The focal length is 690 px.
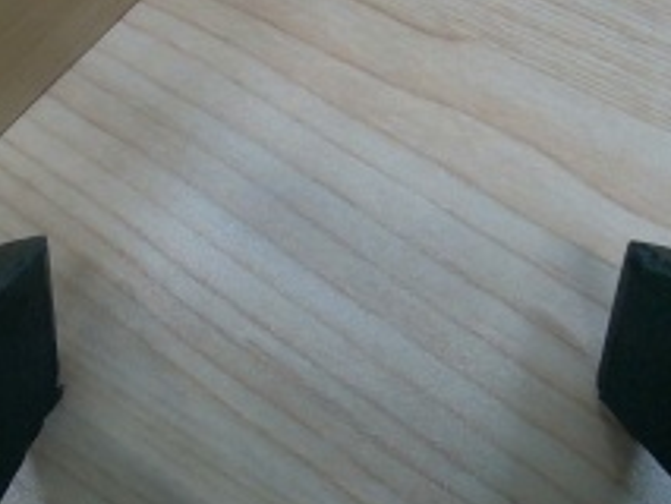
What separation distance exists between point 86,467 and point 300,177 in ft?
0.190

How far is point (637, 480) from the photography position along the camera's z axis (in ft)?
0.329

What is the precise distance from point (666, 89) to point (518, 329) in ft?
0.194

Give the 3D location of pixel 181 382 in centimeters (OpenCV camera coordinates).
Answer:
(-2.3, 2.0, 10.0)

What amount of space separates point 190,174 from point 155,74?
24mm

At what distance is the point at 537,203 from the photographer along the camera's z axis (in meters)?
0.120

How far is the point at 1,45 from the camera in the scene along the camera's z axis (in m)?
0.111

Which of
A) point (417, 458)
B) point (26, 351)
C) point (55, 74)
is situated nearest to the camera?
point (26, 351)

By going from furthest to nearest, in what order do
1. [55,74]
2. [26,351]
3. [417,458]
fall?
1. [55,74]
2. [417,458]
3. [26,351]

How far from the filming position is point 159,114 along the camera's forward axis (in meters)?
0.122

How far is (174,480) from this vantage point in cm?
9.4

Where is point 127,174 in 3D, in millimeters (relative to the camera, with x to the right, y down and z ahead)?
(-36, -13, 116)

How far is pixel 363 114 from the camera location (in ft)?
0.412

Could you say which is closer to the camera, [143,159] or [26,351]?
[26,351]

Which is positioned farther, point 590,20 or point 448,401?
point 590,20

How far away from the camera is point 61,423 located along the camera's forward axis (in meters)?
0.096

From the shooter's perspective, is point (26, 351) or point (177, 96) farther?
point (177, 96)

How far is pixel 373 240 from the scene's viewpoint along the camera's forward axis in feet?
0.374

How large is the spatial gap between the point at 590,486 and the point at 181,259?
0.069 m

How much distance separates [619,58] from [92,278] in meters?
0.106

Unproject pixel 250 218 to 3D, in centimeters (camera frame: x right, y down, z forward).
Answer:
(-1.5, -0.6, 11.4)

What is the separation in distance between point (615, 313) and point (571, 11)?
7.6 cm

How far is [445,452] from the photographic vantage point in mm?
99
